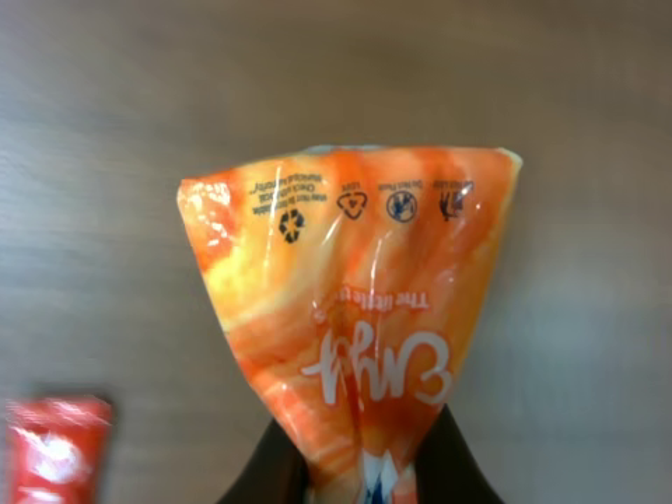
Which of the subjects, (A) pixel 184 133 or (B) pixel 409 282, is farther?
(A) pixel 184 133

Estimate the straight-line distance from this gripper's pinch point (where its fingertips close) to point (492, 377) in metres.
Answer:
0.157

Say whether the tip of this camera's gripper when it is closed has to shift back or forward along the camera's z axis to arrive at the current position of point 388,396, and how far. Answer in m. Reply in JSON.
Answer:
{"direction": "back", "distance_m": 0.029}

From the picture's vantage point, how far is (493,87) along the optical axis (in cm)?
23.1

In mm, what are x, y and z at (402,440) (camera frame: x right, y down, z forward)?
(10, 29, 68)

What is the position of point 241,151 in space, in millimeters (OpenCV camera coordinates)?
(-42, -45, 208)

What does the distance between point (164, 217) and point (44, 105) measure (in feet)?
0.214

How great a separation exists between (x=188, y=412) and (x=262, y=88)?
148mm

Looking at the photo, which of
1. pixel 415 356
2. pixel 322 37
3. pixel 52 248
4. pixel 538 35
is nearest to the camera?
pixel 415 356

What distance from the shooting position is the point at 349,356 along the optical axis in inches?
2.70

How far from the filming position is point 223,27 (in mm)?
207

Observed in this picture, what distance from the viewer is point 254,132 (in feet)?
0.686

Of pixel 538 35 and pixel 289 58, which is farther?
pixel 538 35

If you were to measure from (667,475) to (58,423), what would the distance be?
12.40 inches

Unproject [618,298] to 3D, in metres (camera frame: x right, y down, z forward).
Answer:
(0.158, 0.026, 0.244)

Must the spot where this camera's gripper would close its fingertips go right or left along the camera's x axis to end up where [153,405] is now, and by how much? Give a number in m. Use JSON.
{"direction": "left", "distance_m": 0.084}

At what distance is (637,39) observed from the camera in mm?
248

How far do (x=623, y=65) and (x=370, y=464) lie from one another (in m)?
0.277

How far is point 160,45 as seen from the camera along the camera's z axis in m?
0.202

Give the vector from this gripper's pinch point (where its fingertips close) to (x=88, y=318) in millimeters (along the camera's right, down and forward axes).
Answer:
(-108, -6, 101)

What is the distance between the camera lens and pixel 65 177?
0.640ft

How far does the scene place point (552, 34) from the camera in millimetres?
238

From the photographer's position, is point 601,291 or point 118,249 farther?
point 601,291

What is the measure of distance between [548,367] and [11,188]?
26.4 centimetres

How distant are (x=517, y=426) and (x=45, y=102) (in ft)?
0.875

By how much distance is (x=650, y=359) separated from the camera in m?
0.247

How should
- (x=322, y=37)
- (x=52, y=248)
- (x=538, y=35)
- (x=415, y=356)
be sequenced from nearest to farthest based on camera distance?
1. (x=415, y=356)
2. (x=52, y=248)
3. (x=322, y=37)
4. (x=538, y=35)
